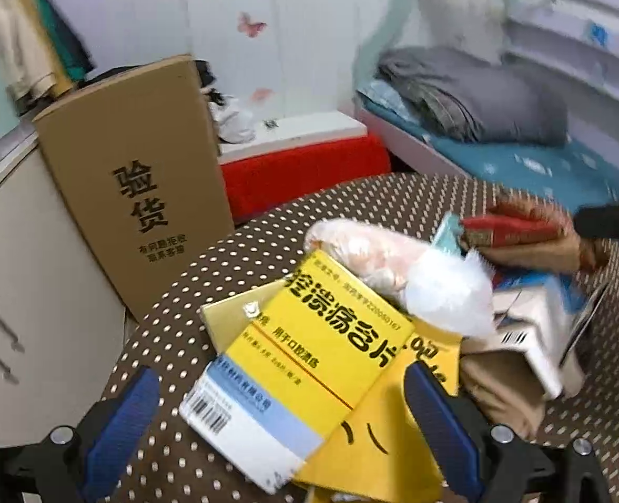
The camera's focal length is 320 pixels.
the spot at column 66, row 393 behind the spot at column 300, row 486 (depth): 37.7cm.
range to the spot at column 547, row 238: 17.7cm.
distance to the spot at column 56, row 188 minus distance to the spot at column 40, row 127: 12.5cm.
the spot at column 374, row 174 camera range: 147.2cm.
viewer distance to the spot at column 176, row 376: 18.0cm.
measured distance the spot at column 300, row 486 to the spot at column 66, row 393: 67.3cm.
